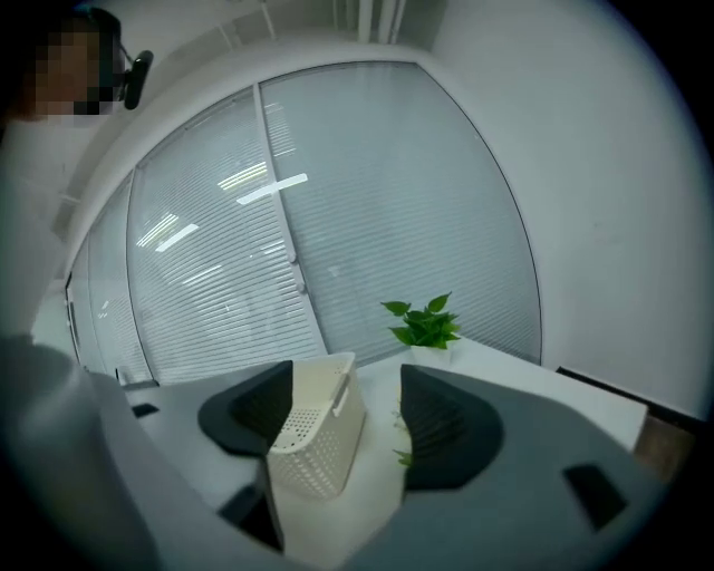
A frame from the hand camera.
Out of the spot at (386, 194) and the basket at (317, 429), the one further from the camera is the spot at (386, 194).
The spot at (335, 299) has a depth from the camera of 59.2 cm.
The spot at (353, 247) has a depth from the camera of 59.7 cm.
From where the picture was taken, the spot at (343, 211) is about 59.8 cm away.
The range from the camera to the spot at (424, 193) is 61.2 cm.
